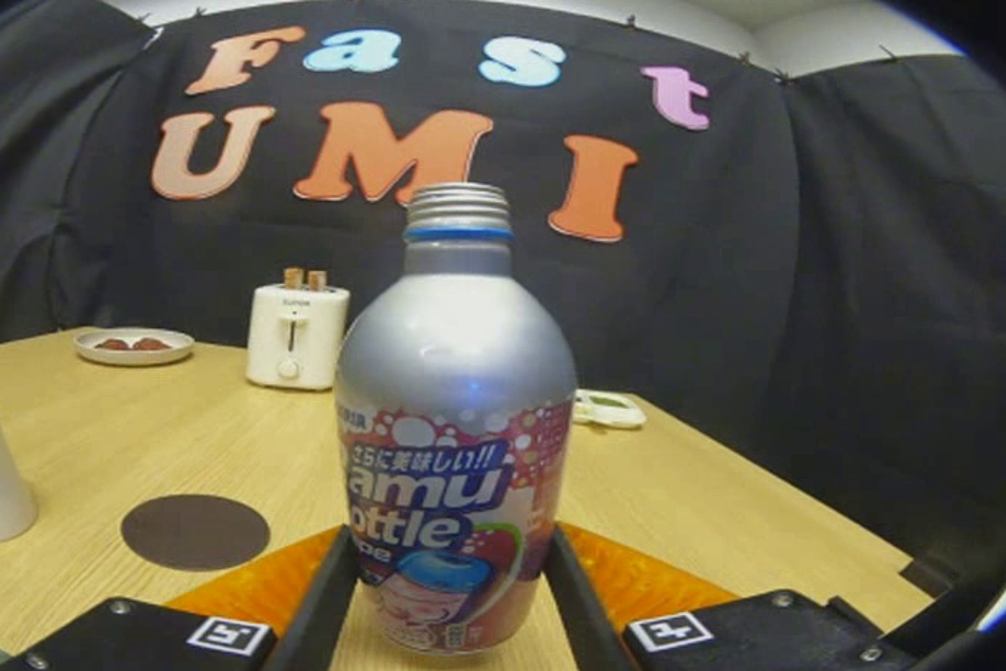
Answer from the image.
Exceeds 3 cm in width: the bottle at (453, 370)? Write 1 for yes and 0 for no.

1

